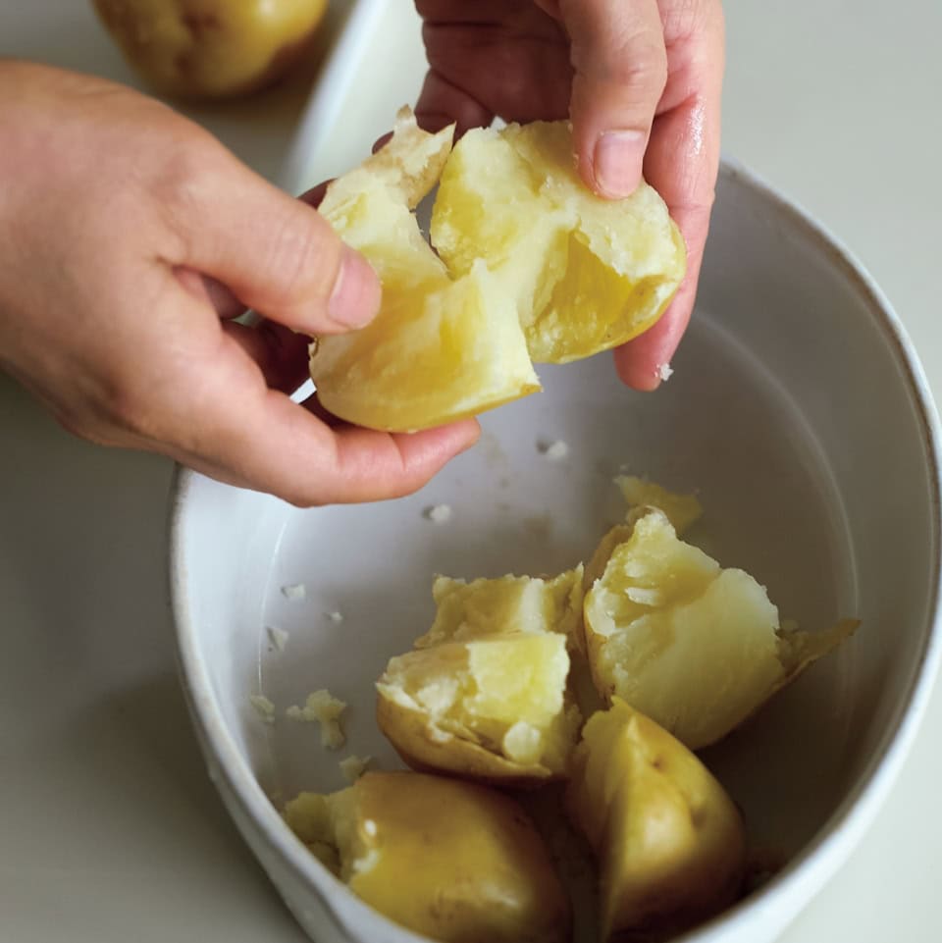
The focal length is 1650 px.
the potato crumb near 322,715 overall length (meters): 0.015
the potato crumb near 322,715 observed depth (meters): 0.420
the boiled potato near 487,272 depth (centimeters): 39.8
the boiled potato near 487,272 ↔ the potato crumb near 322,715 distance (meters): 0.120
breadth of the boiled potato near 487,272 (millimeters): 74
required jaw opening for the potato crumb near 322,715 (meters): 0.010
